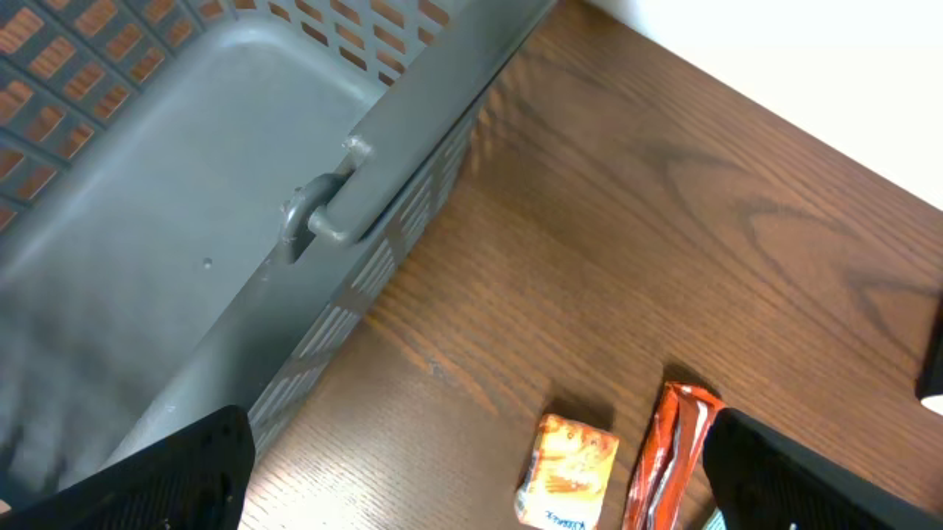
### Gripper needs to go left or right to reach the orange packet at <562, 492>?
For the orange packet at <562, 492>, it's right.

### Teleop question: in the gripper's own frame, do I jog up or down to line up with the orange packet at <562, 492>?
It's down in the gripper's frame.

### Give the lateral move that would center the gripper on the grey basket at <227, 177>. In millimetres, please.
Looks like 174 mm to the left.

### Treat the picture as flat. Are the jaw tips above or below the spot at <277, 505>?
The jaw tips appear above the spot at <277, 505> in the picture.

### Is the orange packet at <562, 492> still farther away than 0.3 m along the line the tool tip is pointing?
no

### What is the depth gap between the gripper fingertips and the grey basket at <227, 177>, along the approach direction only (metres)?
0.256 m ahead.

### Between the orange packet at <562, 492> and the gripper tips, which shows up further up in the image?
In the image, the gripper tips appear further up.

